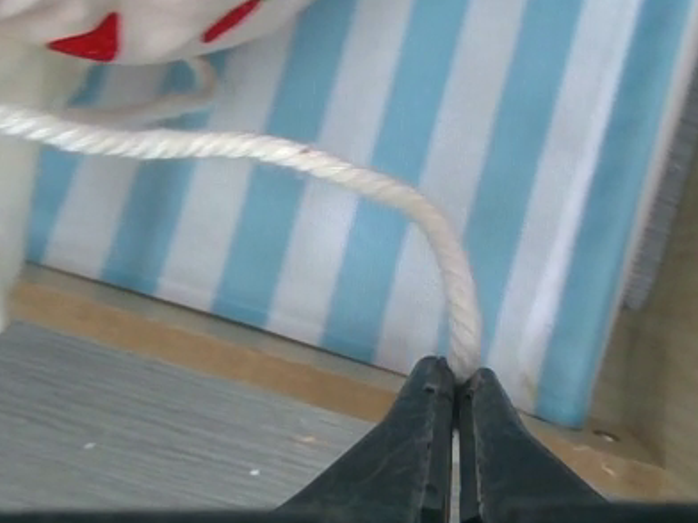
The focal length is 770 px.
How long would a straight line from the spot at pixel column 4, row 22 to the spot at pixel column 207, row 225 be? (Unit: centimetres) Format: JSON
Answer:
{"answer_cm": 12.7}
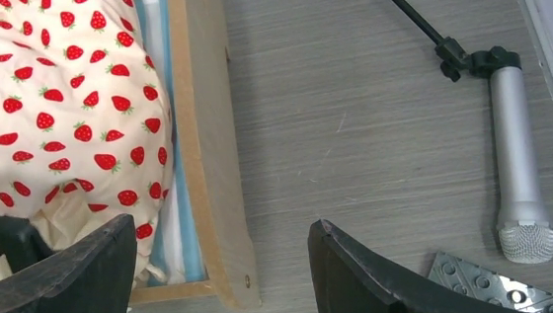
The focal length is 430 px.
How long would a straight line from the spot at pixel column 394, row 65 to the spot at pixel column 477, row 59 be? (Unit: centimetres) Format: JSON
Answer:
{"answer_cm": 9.0}
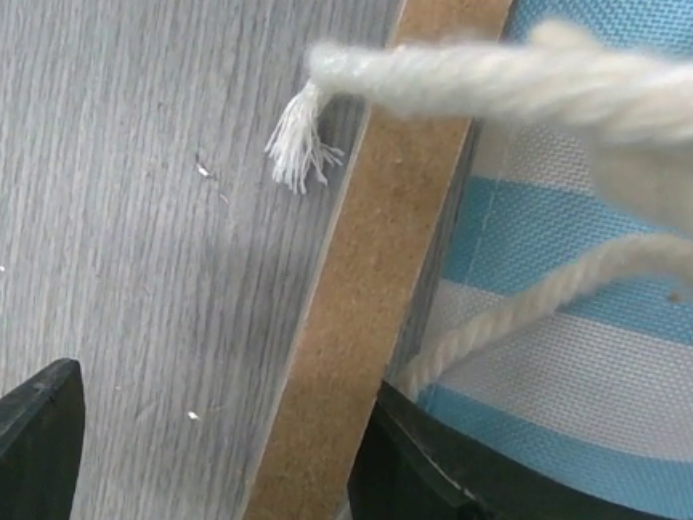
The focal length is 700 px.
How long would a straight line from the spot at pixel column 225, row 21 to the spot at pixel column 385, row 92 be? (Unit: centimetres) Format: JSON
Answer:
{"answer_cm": 11.2}
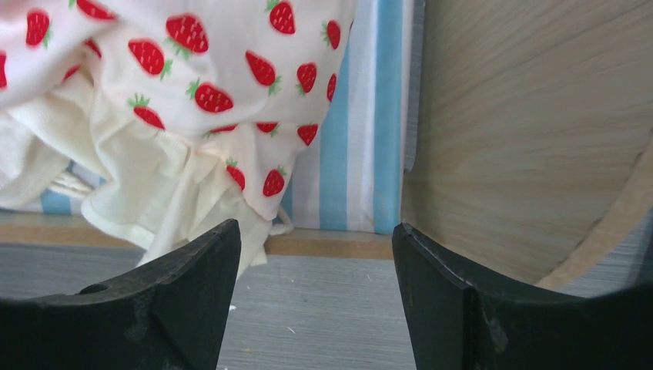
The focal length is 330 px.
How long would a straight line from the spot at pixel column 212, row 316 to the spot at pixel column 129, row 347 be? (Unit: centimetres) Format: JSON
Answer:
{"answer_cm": 5.0}
